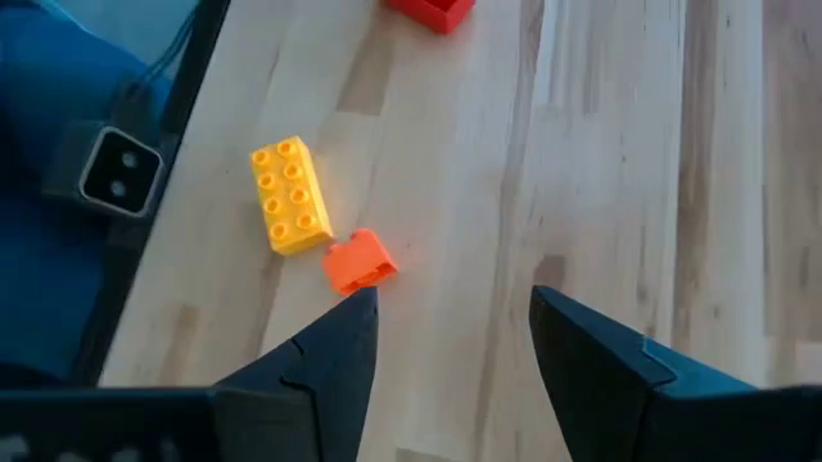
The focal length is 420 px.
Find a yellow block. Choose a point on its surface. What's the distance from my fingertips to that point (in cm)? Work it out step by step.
Where the fingertips would meet: pixel (459, 304), depth: about 10.9 cm
Yellow block: pixel (289, 194), depth: about 24.1 cm
Forward = object depth - fingertip depth = 24.1 - 10.9 = 13.2 cm
Right of the fingertips: about -8.5 cm
Down from the fingertips: about -4.1 cm
Distance = sqrt(forward^2 + right^2 + down^2) = sqrt(13.2^2 + (-8.5)^2 + (-4.1)^2) = 16.2 cm
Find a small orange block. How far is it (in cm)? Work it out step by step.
Pixel: (357, 262)
Edges: (329, 281), (383, 246)
Size in the image = sqrt((383 - 329)^2 + (281 - 246)^2) = 64 px
True size: about 3.3 cm
Distance from the camera = focal length * true size / size in the image = 420 * 3.3 / 64 = 21.7 cm
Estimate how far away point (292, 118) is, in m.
0.28
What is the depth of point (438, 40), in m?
0.28
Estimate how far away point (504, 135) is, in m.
0.26
